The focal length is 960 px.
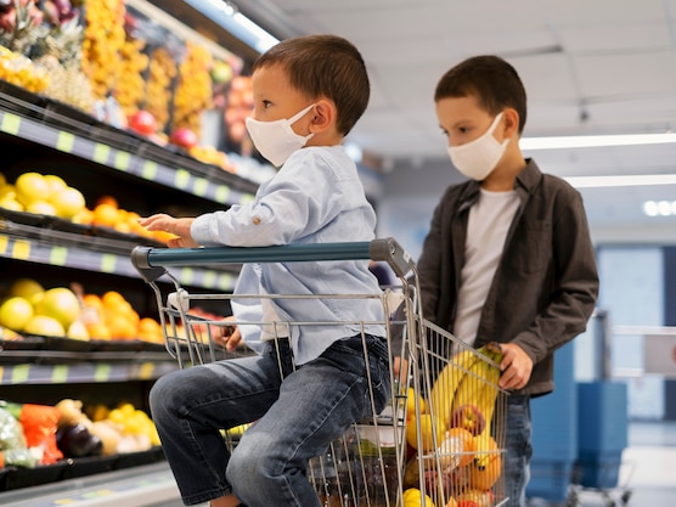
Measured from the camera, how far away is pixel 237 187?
16.1 ft

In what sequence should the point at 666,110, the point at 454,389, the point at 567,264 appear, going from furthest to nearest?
1. the point at 666,110
2. the point at 567,264
3. the point at 454,389

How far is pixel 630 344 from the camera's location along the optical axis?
17.1 metres

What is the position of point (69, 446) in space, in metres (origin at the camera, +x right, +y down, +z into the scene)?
(-1.06, 0.77, 3.80)

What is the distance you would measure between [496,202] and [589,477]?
3.67 meters

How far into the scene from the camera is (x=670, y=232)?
16831mm

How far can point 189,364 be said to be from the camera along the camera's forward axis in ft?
15.4

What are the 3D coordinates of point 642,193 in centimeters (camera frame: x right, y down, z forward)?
(444, -87, 1412)

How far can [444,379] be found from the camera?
2051 millimetres

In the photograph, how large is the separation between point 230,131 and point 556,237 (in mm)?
3460

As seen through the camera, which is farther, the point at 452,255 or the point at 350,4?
the point at 350,4

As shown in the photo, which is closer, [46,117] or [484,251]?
[484,251]

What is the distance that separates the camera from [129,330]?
14.4 ft

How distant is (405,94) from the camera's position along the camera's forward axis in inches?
353

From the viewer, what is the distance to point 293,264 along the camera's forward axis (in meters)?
1.78

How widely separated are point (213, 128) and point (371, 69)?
3.00 metres

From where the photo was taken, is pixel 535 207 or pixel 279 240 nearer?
pixel 279 240

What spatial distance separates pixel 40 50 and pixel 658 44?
199 inches

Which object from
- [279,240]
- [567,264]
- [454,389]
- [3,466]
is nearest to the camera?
[279,240]

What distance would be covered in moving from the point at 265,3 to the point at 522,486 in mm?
4803

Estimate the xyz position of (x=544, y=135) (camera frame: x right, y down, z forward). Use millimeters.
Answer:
(2271, -1300, 10656)

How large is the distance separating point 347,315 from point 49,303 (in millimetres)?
2407

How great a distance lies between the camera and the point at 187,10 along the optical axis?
5.15m
